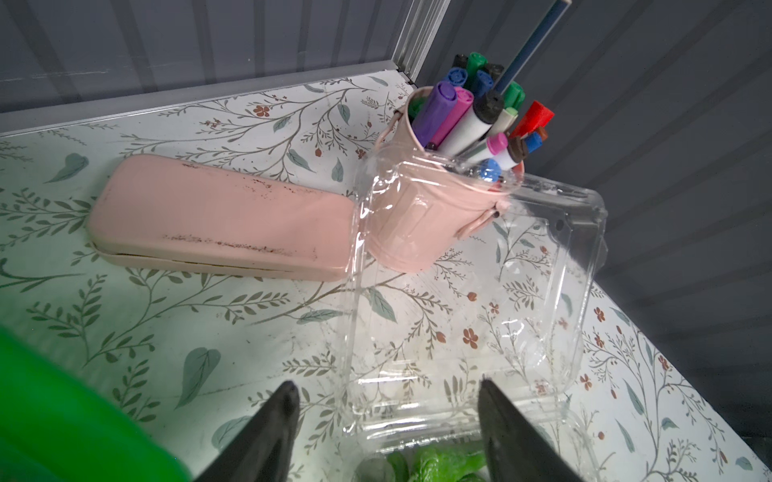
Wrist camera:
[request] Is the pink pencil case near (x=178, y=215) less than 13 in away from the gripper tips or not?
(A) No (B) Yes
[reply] (B) Yes
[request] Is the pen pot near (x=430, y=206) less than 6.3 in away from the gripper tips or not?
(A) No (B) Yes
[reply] (B) Yes
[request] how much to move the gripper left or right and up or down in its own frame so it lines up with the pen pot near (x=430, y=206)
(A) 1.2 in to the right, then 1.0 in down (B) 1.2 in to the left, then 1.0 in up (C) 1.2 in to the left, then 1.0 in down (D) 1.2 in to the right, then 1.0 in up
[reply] (D) 1.2 in to the right, then 1.0 in up
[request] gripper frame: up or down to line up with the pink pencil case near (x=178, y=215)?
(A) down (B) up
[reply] (B) up
